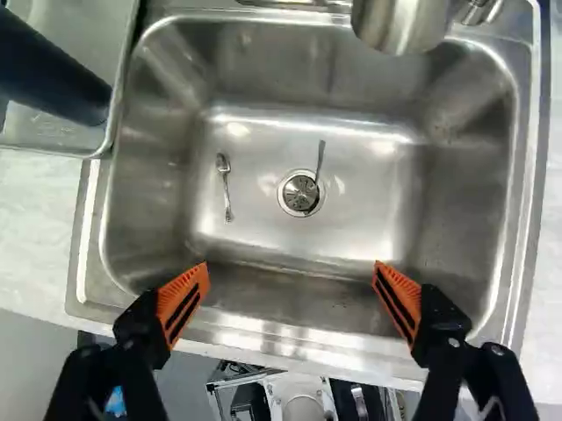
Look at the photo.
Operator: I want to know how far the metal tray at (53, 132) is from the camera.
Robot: 30.3 centimetres
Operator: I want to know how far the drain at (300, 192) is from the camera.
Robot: 48.2 centimetres
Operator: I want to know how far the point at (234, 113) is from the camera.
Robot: 47.2 centimetres
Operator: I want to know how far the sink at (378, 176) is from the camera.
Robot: 46.7 centimetres
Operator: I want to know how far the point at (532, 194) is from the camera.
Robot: 25.5 centimetres
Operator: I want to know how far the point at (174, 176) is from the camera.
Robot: 41.2 centimetres
